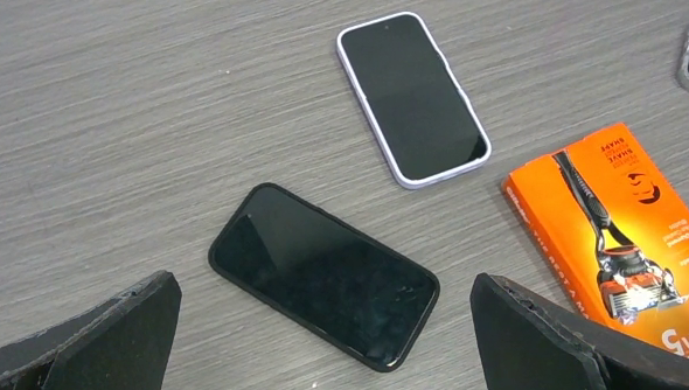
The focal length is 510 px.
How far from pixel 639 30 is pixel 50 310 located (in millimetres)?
516

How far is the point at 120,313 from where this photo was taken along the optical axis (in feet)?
0.348

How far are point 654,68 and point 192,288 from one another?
410mm

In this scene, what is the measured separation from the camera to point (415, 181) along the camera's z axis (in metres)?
0.370

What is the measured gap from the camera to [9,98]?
16.10 inches

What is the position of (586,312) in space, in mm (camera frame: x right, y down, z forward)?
(160, 78, 329)

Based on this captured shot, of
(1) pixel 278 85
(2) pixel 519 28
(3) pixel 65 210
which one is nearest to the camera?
(3) pixel 65 210

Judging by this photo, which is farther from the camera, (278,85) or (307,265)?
(278,85)

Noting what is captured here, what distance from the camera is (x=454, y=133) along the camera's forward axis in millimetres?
385

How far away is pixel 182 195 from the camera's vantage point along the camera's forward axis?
37.4 centimetres

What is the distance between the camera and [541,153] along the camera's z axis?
39.1 cm

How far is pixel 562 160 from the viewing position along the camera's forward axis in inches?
14.20

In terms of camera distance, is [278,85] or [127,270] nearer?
[127,270]

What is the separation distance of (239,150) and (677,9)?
401 millimetres

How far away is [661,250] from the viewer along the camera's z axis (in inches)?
13.16

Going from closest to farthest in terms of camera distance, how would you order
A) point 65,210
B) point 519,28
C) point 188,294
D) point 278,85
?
point 188,294 → point 65,210 → point 278,85 → point 519,28

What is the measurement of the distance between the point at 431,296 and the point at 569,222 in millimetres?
108

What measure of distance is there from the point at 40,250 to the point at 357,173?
9.29 inches

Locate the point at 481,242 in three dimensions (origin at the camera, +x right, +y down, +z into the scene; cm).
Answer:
(9.8, 3.4, 36.0)

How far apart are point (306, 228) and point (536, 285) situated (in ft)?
0.541

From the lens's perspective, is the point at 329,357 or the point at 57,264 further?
the point at 57,264

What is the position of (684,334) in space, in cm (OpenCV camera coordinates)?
(21.6, 8.9, 31.4)

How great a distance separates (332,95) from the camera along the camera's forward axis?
0.411 m
